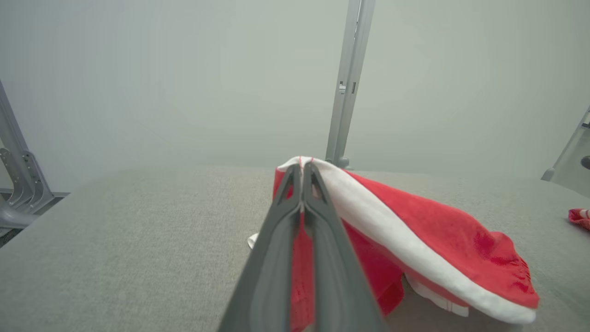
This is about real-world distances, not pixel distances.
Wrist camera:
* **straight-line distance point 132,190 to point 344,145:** 61cm
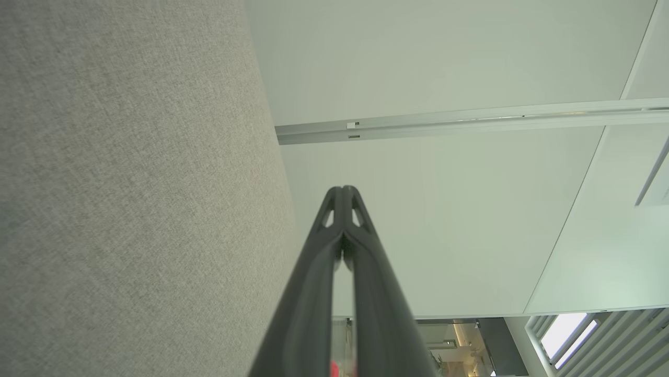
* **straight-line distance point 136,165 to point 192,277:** 10cm
